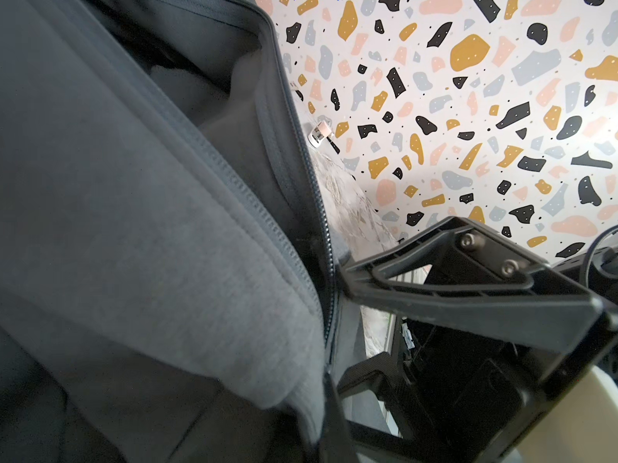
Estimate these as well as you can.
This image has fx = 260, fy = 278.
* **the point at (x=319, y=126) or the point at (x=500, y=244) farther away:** the point at (x=319, y=126)
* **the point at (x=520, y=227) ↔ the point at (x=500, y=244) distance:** 0.64 m
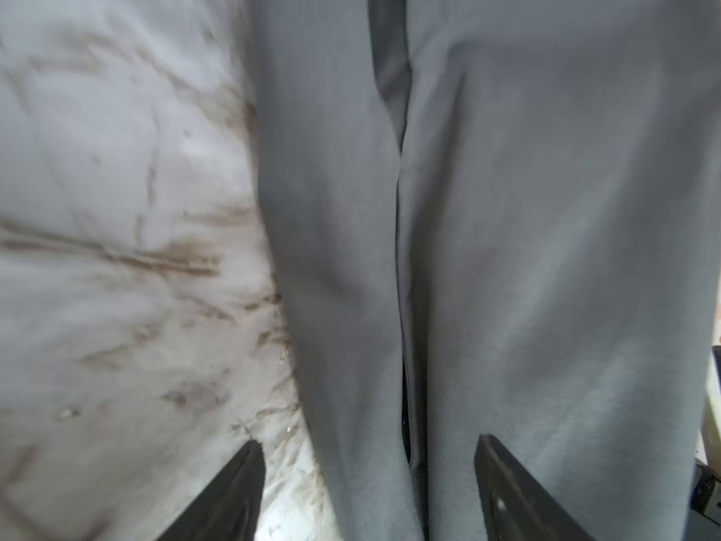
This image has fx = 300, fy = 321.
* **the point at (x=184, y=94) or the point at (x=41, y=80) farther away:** the point at (x=184, y=94)
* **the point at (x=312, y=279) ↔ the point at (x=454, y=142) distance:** 0.08 m
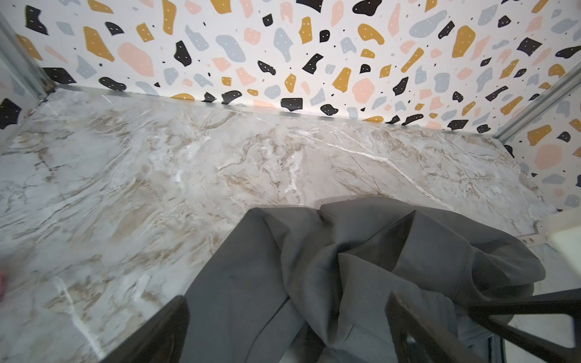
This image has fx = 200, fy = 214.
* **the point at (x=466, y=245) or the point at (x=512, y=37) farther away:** the point at (x=512, y=37)
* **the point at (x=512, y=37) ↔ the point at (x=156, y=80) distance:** 0.77 m
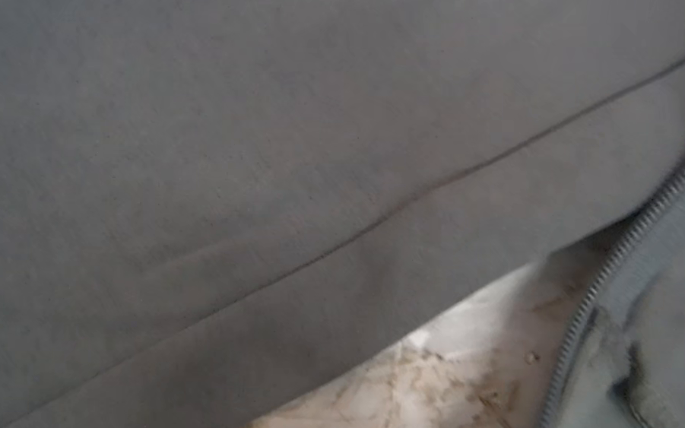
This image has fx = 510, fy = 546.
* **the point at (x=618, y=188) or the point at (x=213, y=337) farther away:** the point at (x=618, y=188)
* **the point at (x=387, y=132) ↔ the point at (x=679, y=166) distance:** 0.08 m
